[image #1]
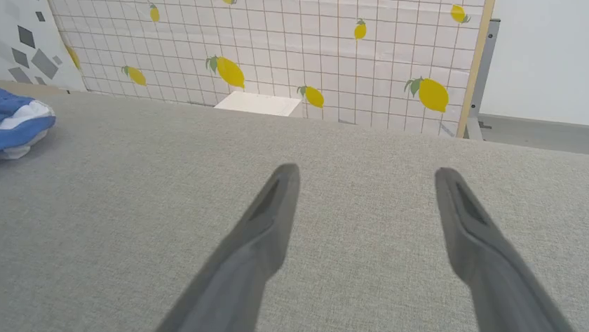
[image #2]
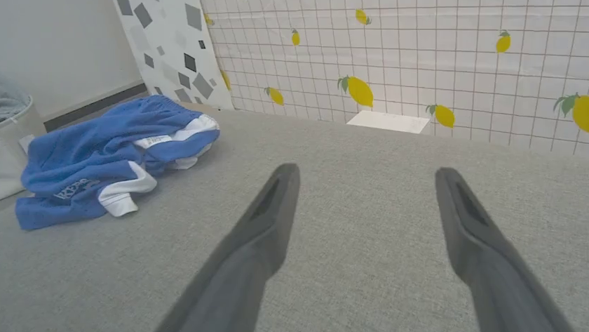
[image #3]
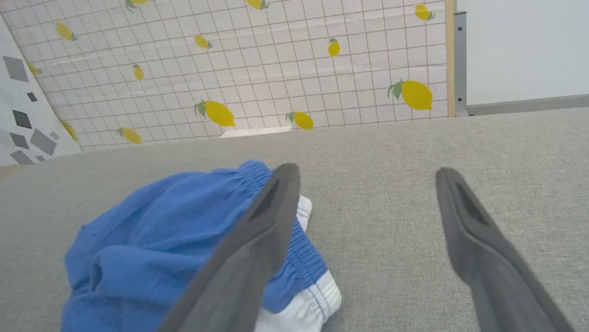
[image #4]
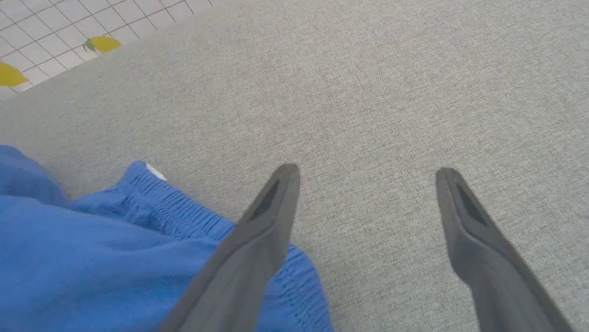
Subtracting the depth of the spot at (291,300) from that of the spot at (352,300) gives 35mm.
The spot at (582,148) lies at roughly 158mm from the camera.
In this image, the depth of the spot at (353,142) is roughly 205mm.
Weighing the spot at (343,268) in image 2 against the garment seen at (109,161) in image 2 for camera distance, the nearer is the spot at (343,268) in image 2.
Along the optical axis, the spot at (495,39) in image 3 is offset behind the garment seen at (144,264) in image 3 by 699mm.
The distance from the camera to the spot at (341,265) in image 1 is 266mm.
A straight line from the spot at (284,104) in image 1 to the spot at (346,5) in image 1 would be 320mm long.
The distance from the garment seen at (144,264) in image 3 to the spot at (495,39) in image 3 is 1035mm.
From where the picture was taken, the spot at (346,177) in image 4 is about 194mm away.
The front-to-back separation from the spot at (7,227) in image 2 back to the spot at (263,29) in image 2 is 668mm.
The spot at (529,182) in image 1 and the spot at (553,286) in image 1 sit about 132mm from each other.
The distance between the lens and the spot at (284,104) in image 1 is 992mm.
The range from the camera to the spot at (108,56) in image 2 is 1919mm.
